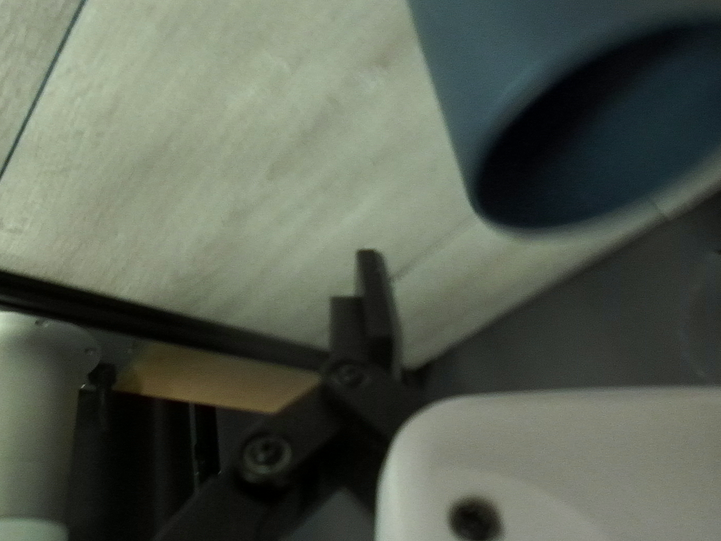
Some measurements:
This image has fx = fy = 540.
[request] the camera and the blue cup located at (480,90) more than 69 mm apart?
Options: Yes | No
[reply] Yes
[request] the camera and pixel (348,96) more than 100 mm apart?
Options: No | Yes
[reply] Yes
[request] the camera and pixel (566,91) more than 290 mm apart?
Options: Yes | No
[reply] No
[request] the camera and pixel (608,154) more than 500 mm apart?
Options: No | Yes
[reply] No
